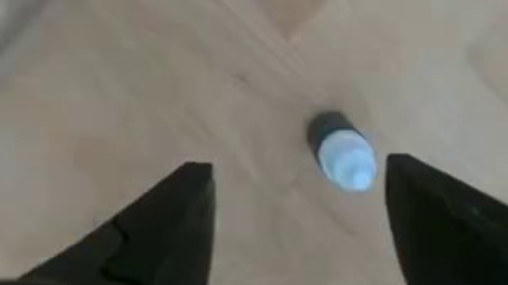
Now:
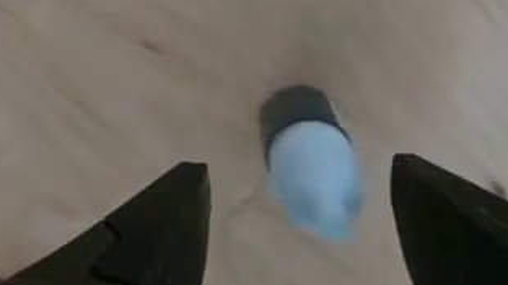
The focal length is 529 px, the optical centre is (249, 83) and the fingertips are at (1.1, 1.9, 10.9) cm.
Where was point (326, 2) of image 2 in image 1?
[352, 58]
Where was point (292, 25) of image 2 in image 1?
[331, 72]
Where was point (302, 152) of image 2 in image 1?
[337, 147]
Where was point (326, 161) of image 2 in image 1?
[352, 152]
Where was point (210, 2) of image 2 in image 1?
[282, 55]
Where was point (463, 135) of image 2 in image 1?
[434, 145]
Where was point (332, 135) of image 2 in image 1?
[356, 139]
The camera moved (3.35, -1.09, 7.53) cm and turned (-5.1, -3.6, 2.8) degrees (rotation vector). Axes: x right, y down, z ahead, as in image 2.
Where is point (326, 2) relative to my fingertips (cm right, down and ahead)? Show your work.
Match in image 1: (352, 58)
Lens distortion: small
Without the rotation = (352, 58) rotated by (5.1, 3.6, -2.8) degrees = (385, 4)
Shift in x = 385 - 326 = 59 px
Pixels from centre = 385 - 249 = 136 px
Depth = (focal length * move right - pixels from centre * move ahead) / shift = (529 * 3.35 - 136 * 7.53) / 59 = (1772.15 - 1024.08) / 59 = 748.07 / 59 = 12.7 cm
Right of the camera = (x - centre x) * depth / focal length = (326 - 249) * 12.7 / 529 = 1.8 cm
Down from the camera = (y - centre y) * depth / focal length = (2 - 83) * 12.7 / 529 = -1.9 cm
Offset = (right, down, depth) - fingertips = (1.8, -1.9, 12.7) - (1.1, 1.9, 10.9) = (0.7, -3.8, 1.8) cm
Would closing now pinch that exact spot? no
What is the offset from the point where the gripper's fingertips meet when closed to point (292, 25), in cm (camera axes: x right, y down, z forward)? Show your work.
Match in image 1: (331, 72)
Lens distortion: small
Without the rotation = (331, 72) rotated by (5.1, 3.6, -2.8) degrees = (364, 19)
Shift in x = 364 - 292 = 72 px
Pixels from centre = 364 - 249 = 115 px
Depth = (focal length * move right - pixels from centre * move ahead) / shift = (529 * 3.35 - 115 * 7.53) / 72 = (1772.15 - 865.95) / 72 = 906.2 / 72 = 12.6 cm
Right of the camera = (x - centre x) * depth / focal length = (292 - 249) * 12.6 / 529 = 1.0 cm
Down from the camera = (y - centre y) * depth / focal length = (25 - 83) * 12.6 / 529 = -1.4 cm
Offset = (right, down, depth) - fingertips = (1.0, -1.4, 12.6) - (1.1, 1.9, 10.9) = (-0.1, -3.3, 1.7) cm
Would closing now pinch that exact spot? no
